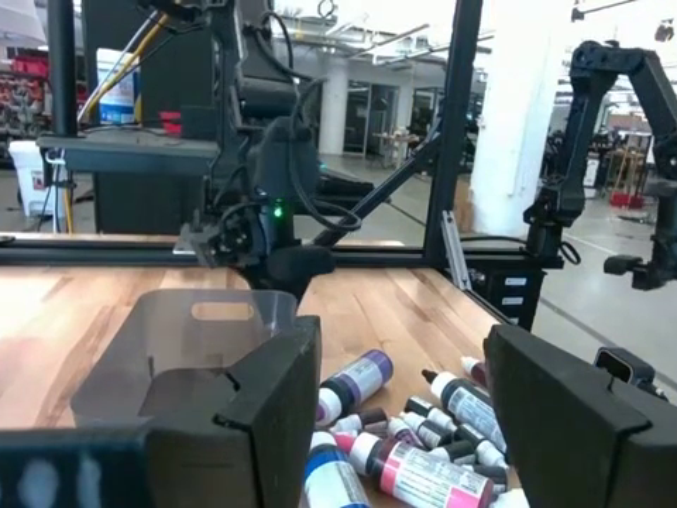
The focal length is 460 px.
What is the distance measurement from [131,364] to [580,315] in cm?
306.9

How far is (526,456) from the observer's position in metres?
0.082

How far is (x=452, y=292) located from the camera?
0.742 metres

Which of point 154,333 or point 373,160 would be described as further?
point 373,160

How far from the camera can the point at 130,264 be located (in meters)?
0.728

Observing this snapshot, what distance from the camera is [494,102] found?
12.698 feet

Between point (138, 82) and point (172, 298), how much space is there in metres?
1.383

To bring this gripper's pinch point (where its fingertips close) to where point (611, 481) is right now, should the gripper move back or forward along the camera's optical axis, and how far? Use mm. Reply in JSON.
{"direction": "back", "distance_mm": 50}

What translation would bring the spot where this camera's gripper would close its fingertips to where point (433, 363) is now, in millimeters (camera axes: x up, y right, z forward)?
(-108, 96, 421)

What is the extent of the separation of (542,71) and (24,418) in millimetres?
4085

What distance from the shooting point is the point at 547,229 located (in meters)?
0.998

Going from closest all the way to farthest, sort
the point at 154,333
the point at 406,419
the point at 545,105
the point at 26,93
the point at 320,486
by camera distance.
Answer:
the point at 320,486, the point at 406,419, the point at 154,333, the point at 545,105, the point at 26,93

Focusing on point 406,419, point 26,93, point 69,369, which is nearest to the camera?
point 406,419

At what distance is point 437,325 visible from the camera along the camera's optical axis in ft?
2.063

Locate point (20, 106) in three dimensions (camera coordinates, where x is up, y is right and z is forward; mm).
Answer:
(1350, -2905, 4331)

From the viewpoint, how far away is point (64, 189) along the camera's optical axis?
1.161m

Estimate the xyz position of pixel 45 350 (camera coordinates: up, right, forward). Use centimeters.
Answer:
(-10.1, -30.4, 48.9)

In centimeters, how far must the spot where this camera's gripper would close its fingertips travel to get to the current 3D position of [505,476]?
25.0

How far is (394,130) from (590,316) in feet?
8.255

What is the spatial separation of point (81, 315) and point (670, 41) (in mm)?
5827

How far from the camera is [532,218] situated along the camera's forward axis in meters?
1.010

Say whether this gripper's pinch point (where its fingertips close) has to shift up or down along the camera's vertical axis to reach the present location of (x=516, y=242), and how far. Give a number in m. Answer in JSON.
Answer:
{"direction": "up", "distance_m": 0.050}

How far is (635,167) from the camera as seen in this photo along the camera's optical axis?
4648 millimetres

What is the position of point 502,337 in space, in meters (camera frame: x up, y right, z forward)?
(-0.017, 0.034, 0.093)

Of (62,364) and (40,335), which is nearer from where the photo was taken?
(62,364)

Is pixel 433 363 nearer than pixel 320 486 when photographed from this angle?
No

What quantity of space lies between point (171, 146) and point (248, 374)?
3.725 feet
